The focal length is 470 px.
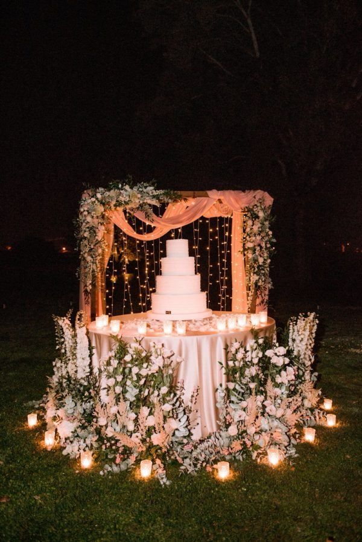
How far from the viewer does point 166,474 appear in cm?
438

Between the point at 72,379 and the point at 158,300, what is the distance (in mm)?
1698

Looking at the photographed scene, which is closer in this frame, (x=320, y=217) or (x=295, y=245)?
(x=295, y=245)

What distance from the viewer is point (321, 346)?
10.0 meters

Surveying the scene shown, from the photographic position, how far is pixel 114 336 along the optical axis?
475cm

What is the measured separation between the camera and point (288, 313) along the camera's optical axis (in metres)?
14.5

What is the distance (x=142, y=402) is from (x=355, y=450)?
2.24 metres

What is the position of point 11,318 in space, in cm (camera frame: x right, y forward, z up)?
(-523, 1452, -147)

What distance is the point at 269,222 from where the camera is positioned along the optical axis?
734 cm

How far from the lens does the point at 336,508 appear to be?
149 inches

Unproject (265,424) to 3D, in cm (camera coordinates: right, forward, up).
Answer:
(83, 459, -149)

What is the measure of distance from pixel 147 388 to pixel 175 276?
2.10m

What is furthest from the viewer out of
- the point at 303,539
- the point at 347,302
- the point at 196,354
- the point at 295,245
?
the point at 295,245

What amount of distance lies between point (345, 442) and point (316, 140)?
12.7 m

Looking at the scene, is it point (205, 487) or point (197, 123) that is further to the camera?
point (197, 123)

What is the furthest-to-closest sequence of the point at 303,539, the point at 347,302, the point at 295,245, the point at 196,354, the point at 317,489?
the point at 295,245 → the point at 347,302 → the point at 196,354 → the point at 317,489 → the point at 303,539

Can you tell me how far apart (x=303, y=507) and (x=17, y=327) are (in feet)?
35.4

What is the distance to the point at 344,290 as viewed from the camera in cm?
2020

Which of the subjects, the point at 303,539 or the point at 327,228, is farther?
the point at 327,228

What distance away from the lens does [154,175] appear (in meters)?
18.8

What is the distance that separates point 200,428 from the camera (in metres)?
5.03

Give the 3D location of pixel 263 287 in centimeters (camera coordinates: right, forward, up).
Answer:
(130, 738, -25)

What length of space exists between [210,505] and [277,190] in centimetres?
1784
